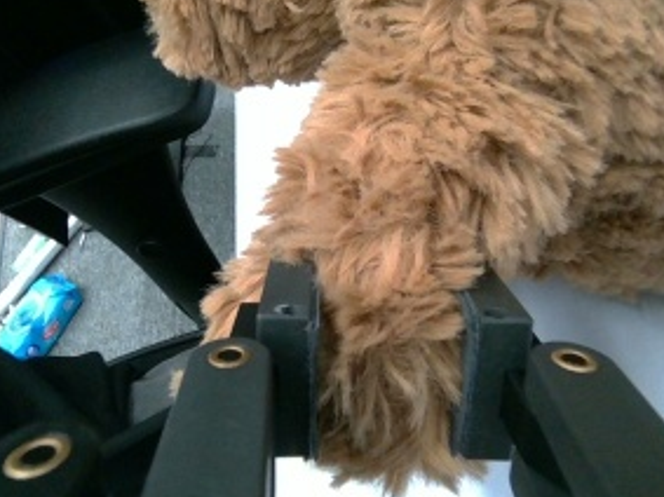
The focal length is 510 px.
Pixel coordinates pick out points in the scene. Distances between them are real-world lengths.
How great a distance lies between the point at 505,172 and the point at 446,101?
0.051ft

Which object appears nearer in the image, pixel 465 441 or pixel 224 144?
pixel 465 441

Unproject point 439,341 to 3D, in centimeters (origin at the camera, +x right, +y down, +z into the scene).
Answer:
(1.7, 1.4, 8.0)

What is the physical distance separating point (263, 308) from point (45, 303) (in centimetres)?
125.0

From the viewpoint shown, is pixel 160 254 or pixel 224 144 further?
pixel 224 144

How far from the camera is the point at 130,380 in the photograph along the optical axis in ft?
1.121

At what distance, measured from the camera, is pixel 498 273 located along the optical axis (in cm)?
9.2

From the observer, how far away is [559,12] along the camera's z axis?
0.344ft

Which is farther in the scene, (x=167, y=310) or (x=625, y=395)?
(x=167, y=310)

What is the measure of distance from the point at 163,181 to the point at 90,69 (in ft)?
0.296

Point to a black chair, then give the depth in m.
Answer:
(45, 106), 0.285 m

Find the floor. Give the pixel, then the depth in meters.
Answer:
[111,301], 1.162 meters

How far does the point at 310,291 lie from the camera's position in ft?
0.263

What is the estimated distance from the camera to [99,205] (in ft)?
1.122

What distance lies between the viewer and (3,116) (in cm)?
29.7

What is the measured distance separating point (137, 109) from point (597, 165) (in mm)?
236

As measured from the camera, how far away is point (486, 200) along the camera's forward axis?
88 mm

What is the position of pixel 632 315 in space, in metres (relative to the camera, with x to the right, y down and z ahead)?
(0.099, 0.022, 0.170)

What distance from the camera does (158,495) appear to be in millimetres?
48
